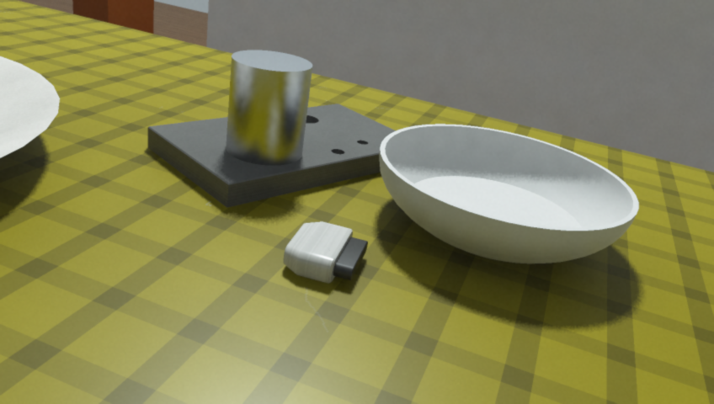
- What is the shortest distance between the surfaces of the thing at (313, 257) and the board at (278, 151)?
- About 3.5cm
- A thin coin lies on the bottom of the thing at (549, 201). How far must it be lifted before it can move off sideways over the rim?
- About 2.1cm
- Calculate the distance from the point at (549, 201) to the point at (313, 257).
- About 13.1cm
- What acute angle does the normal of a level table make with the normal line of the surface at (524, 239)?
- About 77 deg
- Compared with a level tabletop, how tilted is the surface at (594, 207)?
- About 50 deg
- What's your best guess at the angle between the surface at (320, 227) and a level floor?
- About 3 deg
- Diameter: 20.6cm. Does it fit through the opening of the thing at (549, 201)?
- No
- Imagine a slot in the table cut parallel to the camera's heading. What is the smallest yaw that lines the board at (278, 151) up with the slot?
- About 43 deg
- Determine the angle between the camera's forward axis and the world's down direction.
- About 65 deg
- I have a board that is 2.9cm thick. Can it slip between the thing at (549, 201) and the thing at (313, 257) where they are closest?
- No
